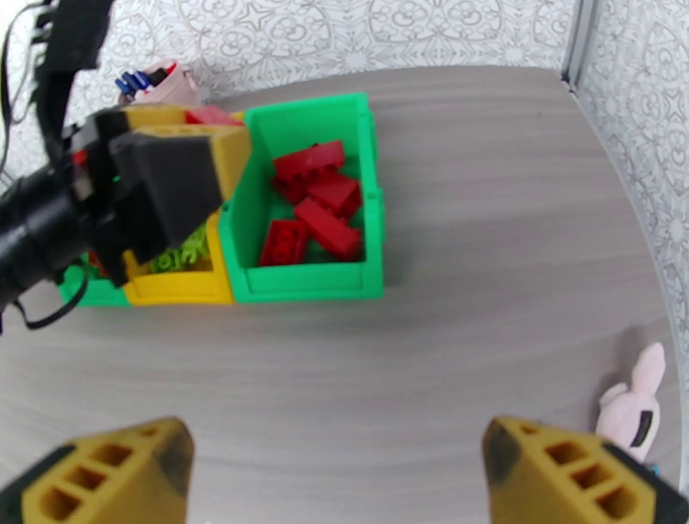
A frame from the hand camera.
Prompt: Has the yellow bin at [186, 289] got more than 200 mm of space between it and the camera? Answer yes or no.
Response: yes

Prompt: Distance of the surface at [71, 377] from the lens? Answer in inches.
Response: approximately 12.4 in

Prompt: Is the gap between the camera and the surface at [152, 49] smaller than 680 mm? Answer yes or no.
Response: yes

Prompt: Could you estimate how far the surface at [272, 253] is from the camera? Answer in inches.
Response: approximately 12.2 in

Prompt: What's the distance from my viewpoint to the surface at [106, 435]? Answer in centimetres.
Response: approximately 6.8 cm

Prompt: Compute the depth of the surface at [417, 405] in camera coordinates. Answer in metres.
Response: approximately 0.257 m

